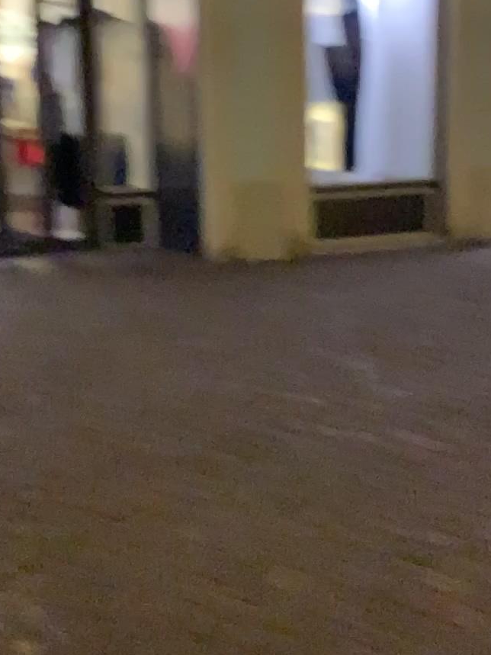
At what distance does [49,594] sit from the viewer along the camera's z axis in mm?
2727

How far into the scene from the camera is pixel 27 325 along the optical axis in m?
4.86

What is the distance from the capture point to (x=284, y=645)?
2570 mm

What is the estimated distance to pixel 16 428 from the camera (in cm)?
372

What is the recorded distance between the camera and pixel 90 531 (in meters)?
3.06

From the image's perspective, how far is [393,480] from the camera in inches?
137

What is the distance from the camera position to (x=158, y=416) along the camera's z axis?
3916 millimetres

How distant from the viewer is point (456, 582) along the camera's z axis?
288cm
